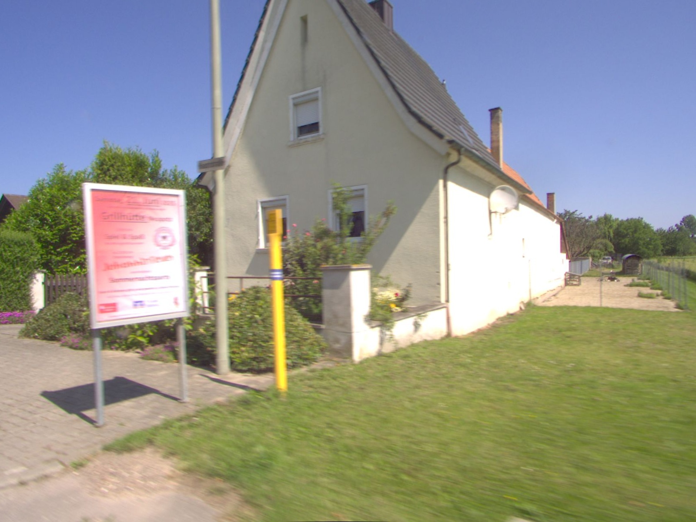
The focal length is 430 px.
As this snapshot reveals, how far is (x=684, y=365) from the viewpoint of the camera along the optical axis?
7.14 metres

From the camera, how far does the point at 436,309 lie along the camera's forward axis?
9151 millimetres

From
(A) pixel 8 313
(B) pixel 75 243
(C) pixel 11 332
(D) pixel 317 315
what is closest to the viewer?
(D) pixel 317 315

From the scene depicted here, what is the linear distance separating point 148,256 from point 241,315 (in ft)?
7.11

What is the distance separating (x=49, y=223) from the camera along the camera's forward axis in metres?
14.2

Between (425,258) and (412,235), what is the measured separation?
0.62 metres

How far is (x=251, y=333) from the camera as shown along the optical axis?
229 inches

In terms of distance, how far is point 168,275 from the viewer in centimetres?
431

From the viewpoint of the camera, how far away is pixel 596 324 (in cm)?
1234

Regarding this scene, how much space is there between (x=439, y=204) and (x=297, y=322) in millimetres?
5076

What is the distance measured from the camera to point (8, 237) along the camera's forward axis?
38.4 feet

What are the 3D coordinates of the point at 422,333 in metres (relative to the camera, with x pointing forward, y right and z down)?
(8.53, 1.48, 1.39)

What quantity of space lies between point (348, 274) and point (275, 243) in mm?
6725

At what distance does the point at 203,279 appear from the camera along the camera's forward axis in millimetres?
8499

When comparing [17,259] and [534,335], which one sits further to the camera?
[17,259]

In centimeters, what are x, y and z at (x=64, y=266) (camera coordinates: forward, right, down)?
(1433, -965, 18)

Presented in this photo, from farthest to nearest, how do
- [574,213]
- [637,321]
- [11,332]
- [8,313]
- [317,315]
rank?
[574,213] > [637,321] > [8,313] > [11,332] > [317,315]

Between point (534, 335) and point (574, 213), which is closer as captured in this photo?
point (534, 335)

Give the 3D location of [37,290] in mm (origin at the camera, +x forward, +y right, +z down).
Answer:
(12447, -9215, 837)

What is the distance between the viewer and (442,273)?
991 cm

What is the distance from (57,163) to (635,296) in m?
28.3

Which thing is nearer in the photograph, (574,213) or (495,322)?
(495,322)

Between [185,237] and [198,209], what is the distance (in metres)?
13.0
